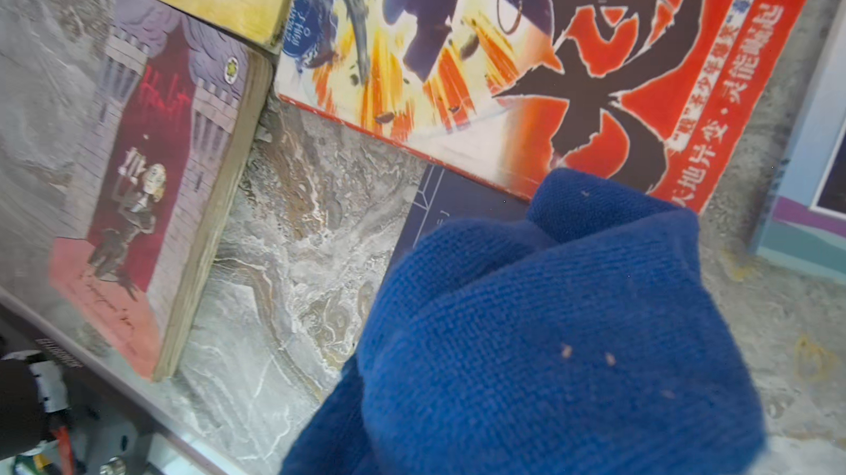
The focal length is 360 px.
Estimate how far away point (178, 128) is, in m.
0.216
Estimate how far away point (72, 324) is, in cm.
26.9
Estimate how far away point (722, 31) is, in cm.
12.9
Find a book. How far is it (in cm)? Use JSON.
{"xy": [183, 83], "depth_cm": 21.4}
